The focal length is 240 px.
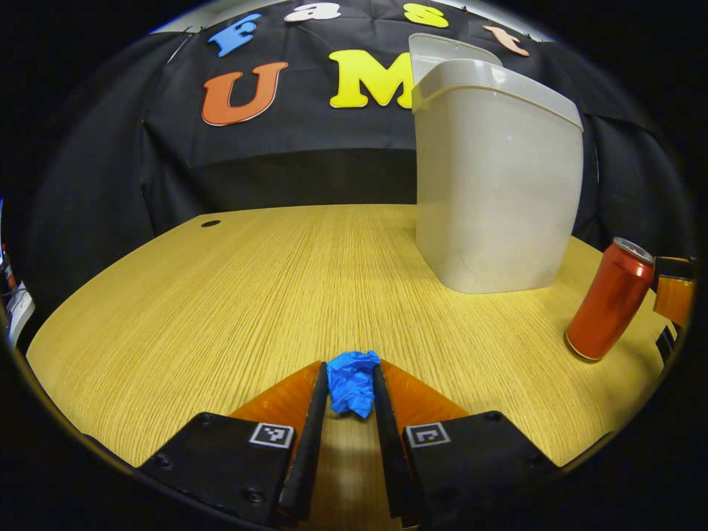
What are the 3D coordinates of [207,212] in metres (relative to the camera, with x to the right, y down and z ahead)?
(-0.453, -0.189, 0.614)

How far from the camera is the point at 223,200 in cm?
59.7

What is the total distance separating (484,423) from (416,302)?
0.531ft

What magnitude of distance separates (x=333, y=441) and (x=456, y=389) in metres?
0.086

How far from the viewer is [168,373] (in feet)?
0.403

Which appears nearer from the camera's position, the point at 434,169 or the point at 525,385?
the point at 525,385

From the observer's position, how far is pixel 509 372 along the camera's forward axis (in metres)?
0.129

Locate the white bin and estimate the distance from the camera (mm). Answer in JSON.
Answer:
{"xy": [496, 184], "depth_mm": 164}

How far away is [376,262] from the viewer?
0.293m

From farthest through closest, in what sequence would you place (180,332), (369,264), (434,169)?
(369,264), (434,169), (180,332)

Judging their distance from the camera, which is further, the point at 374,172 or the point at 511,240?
the point at 374,172

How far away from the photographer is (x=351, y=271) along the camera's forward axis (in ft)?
0.901

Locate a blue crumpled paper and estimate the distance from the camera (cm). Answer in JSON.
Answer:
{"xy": [351, 383], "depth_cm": 12.7}

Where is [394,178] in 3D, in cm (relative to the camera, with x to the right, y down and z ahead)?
(10.7, -26.2, 57.6)

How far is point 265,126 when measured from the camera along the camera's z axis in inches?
20.17

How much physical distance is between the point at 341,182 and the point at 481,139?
480 mm

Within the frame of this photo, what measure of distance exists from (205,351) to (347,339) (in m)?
0.119

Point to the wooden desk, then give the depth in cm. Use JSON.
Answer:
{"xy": [238, 295], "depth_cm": 22.7}

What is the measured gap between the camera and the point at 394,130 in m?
0.529

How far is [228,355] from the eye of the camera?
151 millimetres

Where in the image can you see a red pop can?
(611, 299)
